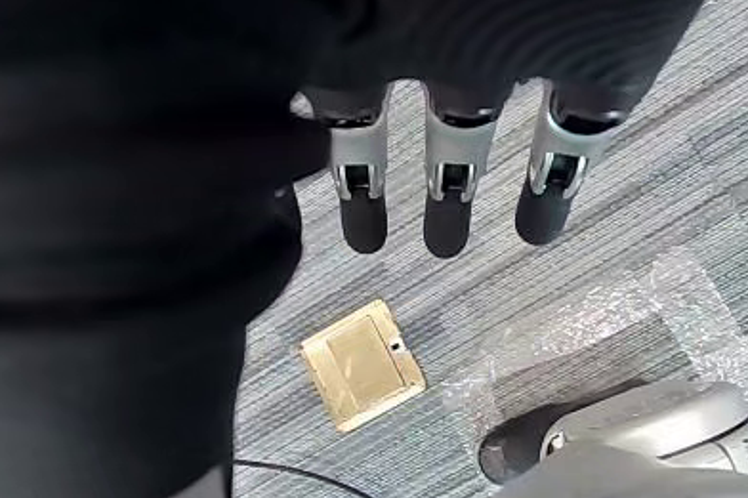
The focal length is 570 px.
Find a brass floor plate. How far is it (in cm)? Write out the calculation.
Position in the image: (363, 365)
Edges: (337, 323), (387, 411)
Apparent span = sqrt((387 - 337)**2 + (411 - 323)**2) = 101 px
Real span ~ 11.1 cm
Depth = focal length * real span / apparent span = 570 * 11.1 / 101 = 62.6 cm
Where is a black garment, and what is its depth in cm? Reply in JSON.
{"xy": [90, 18], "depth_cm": 4.8}
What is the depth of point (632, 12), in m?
0.072
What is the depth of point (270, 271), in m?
0.087
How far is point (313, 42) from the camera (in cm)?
6.3
